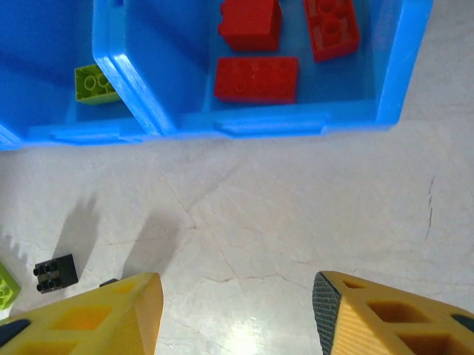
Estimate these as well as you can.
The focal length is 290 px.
Input: If the gripper visits the lime-green lego at <94, 90> and then comes home, is the outward part of the trip rightward as seen from the wrist camera?
Output: no
Input: For the lime-green lego at <94, 90> to be deleted by the crop, which half of the frame should be trimmed off, left or right?
Output: left
Input: If each object's y is its pixel distance from the top edge of the image, which is nearer zero, the lime-green lego at <94, 90> or the red lego at <250, 25>?
Output: the red lego
